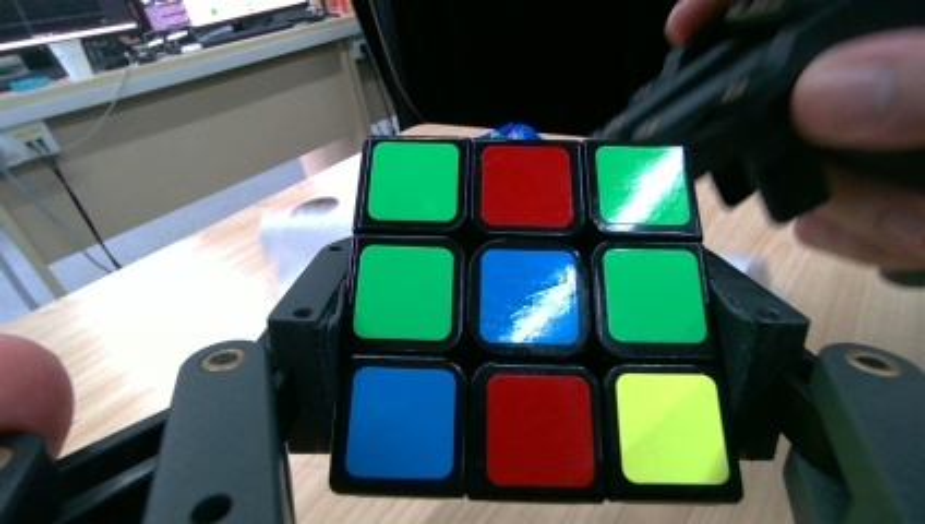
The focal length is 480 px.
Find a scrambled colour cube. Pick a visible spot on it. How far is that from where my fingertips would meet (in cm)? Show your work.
Where the fingertips would meet: at (504, 270), depth: about 11.2 cm
Scrambled colour cube: at (531, 317), depth: about 7.5 cm
Forward = object depth - fingertip depth = 7.5 - 11.2 = -3.7 cm
Right of the fingertips: about 0.1 cm
Down from the fingertips: about 0.7 cm
Distance = sqrt(forward^2 + right^2 + down^2) = sqrt((-3.7)^2 + 0.1^2 + 0.7^2) = 3.8 cm
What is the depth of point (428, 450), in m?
0.068
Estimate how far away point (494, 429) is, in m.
0.068
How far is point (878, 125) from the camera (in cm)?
10.3
